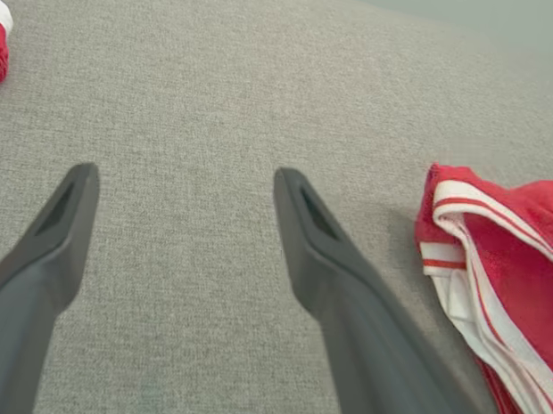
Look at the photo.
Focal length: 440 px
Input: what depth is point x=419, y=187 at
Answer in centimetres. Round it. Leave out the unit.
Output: 30
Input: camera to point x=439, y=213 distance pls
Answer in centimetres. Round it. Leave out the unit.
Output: 23
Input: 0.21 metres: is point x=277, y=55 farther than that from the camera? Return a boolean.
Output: true
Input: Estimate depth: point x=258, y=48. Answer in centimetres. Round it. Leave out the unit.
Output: 32
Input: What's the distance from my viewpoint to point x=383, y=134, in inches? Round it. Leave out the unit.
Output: 12
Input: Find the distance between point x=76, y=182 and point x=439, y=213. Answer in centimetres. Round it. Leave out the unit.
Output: 18
